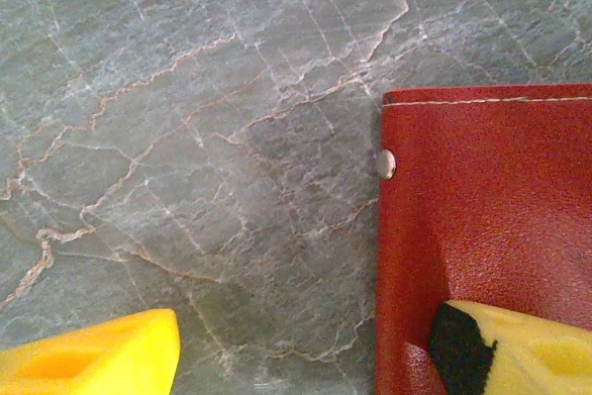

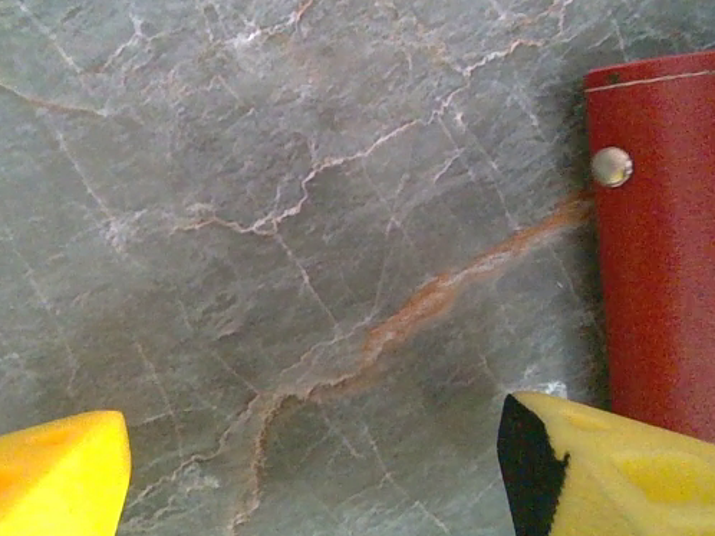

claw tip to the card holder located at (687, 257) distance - 6.6 centimeters.
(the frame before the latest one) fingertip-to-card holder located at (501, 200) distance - 5.1 centimeters.
